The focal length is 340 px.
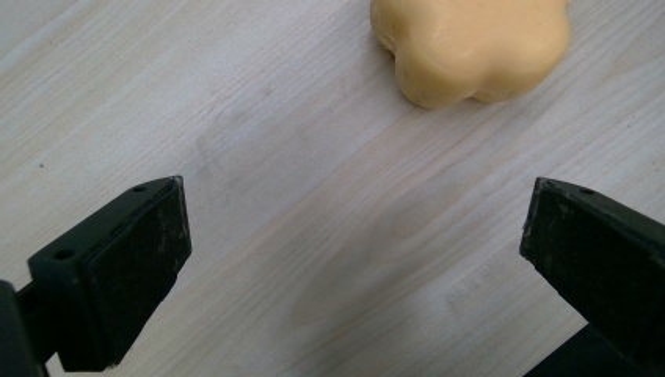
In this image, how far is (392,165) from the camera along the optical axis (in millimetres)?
135

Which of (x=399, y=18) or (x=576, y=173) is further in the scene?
(x=576, y=173)

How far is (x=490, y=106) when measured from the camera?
5.32 inches

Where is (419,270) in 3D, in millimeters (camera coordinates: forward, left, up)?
(133, -34, -32)

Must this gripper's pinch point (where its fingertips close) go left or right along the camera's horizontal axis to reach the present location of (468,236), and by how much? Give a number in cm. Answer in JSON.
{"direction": "right", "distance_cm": 4.3}

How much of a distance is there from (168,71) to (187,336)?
0.350 feet

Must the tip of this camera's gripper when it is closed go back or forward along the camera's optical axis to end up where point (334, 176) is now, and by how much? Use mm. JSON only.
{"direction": "forward", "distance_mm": 24}

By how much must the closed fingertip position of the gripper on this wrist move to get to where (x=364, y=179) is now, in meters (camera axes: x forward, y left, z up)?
(0.023, -0.003, 0.005)

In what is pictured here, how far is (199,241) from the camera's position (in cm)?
13.5

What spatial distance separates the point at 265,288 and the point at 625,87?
0.163m

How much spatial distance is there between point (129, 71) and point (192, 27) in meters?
0.031

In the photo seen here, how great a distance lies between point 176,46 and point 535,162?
0.499 feet

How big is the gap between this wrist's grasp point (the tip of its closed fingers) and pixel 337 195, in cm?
2.4

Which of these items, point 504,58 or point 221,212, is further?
point 221,212

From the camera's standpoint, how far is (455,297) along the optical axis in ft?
0.433

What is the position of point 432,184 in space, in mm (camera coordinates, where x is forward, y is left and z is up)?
(134, -39, 2)

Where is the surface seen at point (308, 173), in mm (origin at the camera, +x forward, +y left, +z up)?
(135, 10, 6)

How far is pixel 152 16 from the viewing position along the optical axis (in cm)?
14.0

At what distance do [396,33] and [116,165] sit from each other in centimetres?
11.9

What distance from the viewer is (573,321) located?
131 mm

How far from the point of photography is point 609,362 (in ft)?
0.423

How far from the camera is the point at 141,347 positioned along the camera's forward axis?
13.4cm

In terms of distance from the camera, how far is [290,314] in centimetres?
13.3

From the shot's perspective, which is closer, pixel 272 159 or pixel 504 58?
pixel 504 58

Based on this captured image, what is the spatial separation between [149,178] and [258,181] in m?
0.044
